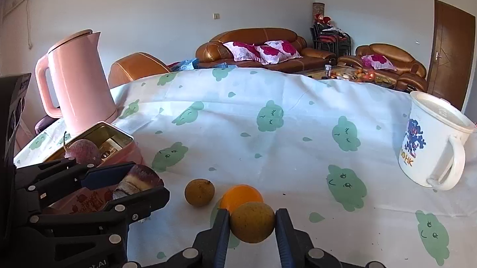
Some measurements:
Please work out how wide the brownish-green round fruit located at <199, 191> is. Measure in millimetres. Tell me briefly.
Close to 28 millimetres.
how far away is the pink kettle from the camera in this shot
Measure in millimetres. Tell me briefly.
It's roughly 304 millimetres from the lens.
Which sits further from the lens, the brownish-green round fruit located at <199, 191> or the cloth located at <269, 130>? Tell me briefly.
The cloth sits farther back.
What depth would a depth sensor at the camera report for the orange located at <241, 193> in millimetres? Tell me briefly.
I'd estimate 161 millimetres.
